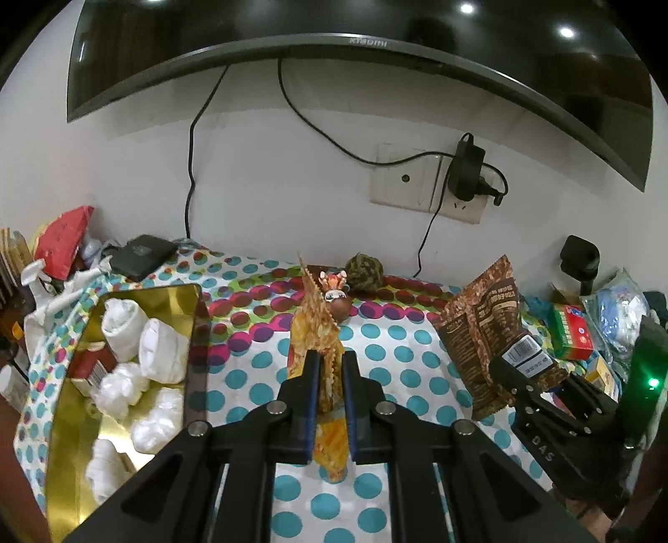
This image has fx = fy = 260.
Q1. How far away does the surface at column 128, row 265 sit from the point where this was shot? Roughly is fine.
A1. 34 cm.

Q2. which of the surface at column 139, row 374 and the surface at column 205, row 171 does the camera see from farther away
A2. The surface at column 205, row 171.

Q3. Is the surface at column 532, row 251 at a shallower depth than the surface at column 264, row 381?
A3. Nope.

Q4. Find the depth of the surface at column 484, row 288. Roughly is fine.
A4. 22 cm.

